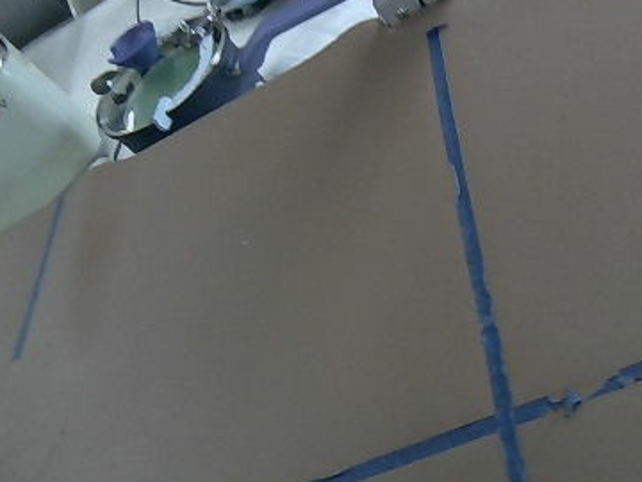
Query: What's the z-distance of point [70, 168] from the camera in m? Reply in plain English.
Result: 1.005 metres or so.
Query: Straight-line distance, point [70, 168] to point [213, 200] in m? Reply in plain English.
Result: Close to 0.396 metres.
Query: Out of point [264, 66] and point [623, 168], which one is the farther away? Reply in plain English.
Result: The farther one is point [264, 66].
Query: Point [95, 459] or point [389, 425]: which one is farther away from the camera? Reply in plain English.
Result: That's point [95, 459].
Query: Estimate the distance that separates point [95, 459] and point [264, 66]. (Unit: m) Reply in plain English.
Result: Somewhere around 0.447 metres.
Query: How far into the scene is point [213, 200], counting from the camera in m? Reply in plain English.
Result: About 0.671 metres from the camera.
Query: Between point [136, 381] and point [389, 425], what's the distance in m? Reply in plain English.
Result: Somewhere around 0.225 metres.
